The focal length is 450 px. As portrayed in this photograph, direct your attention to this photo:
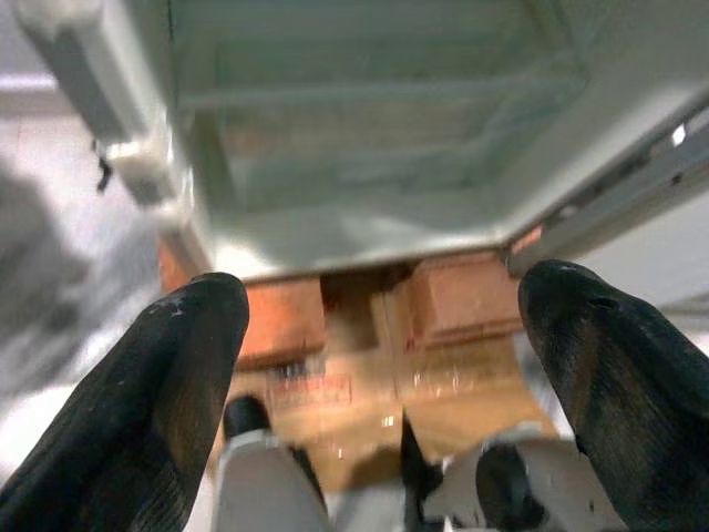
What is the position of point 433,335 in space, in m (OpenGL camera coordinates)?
(0.112, -0.101, -0.656)

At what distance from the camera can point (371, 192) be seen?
57.7 centimetres

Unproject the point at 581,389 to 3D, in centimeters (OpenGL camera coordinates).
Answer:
(4.0, -2.2, -8.0)

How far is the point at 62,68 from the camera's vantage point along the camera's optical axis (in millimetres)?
187

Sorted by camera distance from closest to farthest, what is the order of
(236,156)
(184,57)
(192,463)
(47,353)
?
(192,463) < (184,57) < (236,156) < (47,353)

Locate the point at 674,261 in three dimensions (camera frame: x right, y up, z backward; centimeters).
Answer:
(29.6, 0.5, -41.5)

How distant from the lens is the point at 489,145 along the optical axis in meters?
0.52

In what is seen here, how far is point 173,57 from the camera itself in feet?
1.09

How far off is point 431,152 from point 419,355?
38.8 cm

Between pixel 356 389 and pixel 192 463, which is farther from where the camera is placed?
pixel 356 389

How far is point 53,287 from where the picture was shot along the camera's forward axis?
27.10 inches

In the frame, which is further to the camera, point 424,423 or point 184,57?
point 424,423

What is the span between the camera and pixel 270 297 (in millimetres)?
583

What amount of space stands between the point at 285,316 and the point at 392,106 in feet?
0.99

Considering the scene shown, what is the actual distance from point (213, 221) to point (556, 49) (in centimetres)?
39.6

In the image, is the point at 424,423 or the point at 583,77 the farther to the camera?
the point at 424,423

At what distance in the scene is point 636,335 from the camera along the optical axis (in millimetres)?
69

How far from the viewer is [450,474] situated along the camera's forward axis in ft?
1.80

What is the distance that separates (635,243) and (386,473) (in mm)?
495

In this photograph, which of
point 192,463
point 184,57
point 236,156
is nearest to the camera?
point 192,463

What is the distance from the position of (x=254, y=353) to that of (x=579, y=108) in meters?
0.46

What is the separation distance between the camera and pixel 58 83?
7.69 inches

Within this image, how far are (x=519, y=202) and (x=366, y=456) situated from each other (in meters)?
0.45
